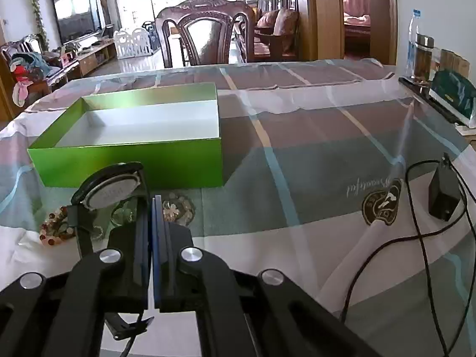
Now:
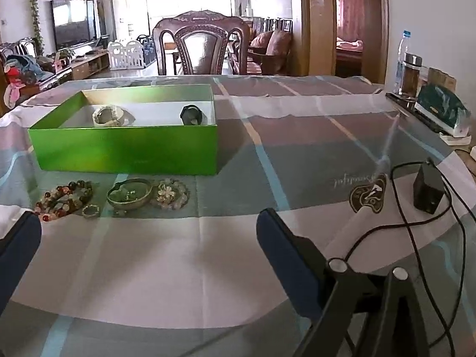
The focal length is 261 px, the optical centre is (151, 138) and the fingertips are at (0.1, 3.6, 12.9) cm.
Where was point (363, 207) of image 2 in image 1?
[377, 220]
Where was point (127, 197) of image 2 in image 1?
[130, 218]
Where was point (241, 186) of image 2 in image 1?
[249, 199]
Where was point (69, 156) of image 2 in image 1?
[72, 171]
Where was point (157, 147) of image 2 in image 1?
[161, 158]
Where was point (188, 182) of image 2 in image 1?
[193, 197]
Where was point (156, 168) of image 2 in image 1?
[161, 181]
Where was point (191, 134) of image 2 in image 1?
[194, 146]
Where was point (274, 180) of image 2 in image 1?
[284, 190]
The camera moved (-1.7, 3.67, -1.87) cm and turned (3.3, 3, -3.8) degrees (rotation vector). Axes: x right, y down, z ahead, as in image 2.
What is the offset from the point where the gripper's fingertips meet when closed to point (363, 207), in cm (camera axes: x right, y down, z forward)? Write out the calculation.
In image 1: (377, 220)
Lens distortion: too large to triangulate
Depth ~ 21.6 cm
Right of the camera ~ 24.4 cm
Down from the camera ~ 8.0 cm
Offset = (right, down, depth) - fingertips = (24.4, 8.0, 21.6) - (0.1, 3.6, 12.9) = (24.3, 4.4, 8.7) cm
If I closed now, would that point be between the fingertips? no
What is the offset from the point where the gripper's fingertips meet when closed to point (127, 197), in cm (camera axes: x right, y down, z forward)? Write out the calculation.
In image 1: (130, 218)
Lens distortion: small
Without the rotation = (130, 218) rotated by (-3.3, -3, 3.8) degrees = (110, 233)
Disparity in y = 233 - 197 = 36 px
Pixels from centre = 233 - 138 = 95 px
Depth = (focal length * move down - pixels from centre * move ahead) / disparity = (261 * 3.67 - 95 * (-1.87)) / 36 = (957.87 - (-177.65)) / 36 = 1135.52 / 36 = 31.5 cm
Right of the camera ~ -2.9 cm
Down from the camera ~ 7.4 cm
Offset = (right, down, depth) - fingertips = (-2.9, 7.4, 31.5) - (0.1, 3.6, 12.9) = (-3.0, 3.8, 18.6) cm
If I closed now, would that point be between the fingertips? no
